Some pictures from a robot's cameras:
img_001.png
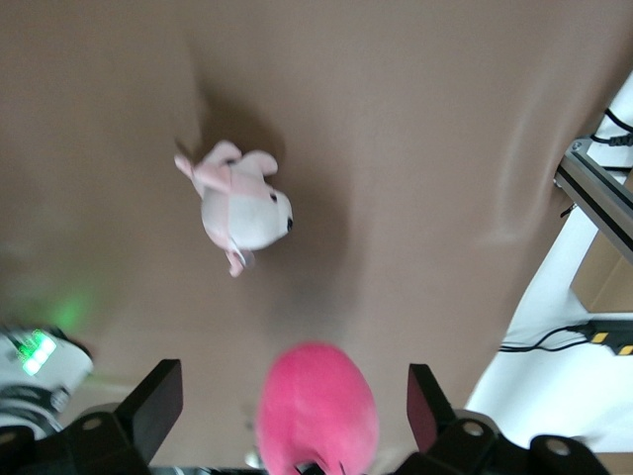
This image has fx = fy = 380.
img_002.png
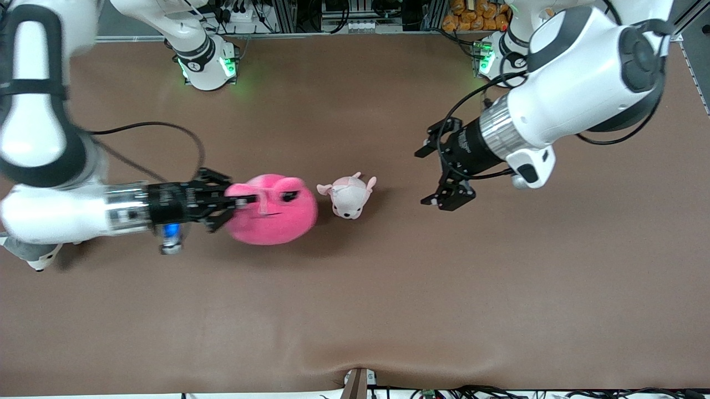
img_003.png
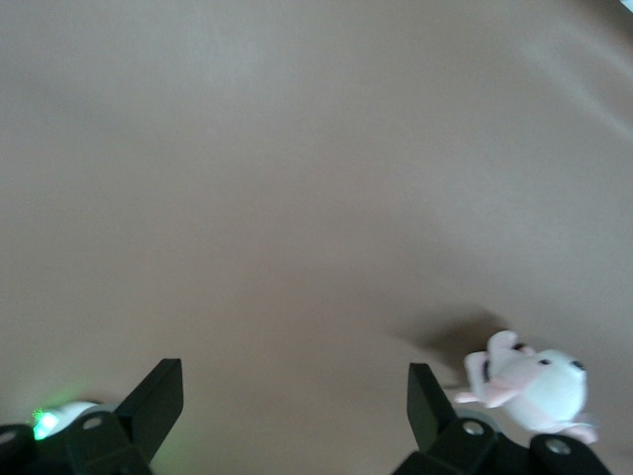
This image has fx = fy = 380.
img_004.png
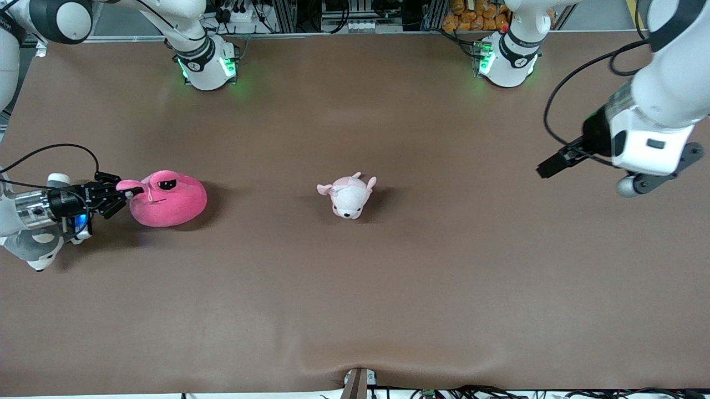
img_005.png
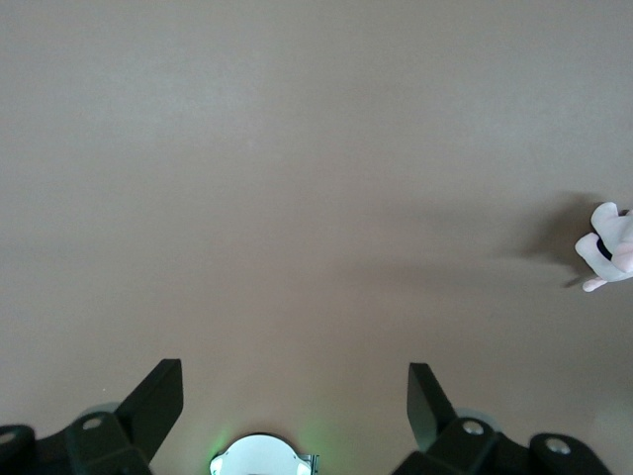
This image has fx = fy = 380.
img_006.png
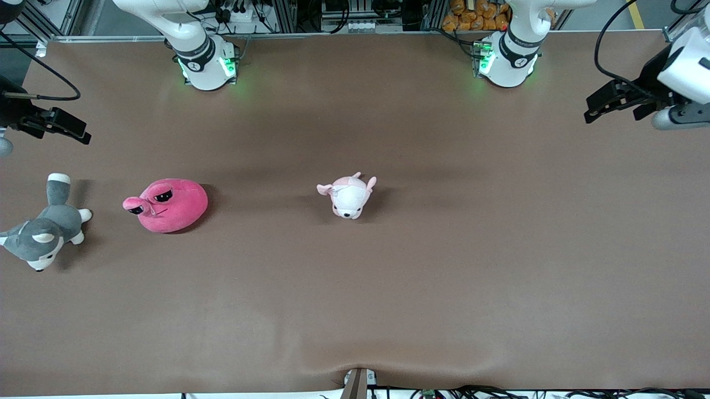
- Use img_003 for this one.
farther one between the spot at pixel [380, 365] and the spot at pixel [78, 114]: spot at pixel [380, 365]
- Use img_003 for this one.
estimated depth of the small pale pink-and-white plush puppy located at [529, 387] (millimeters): 573
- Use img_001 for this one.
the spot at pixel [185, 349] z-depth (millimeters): 892
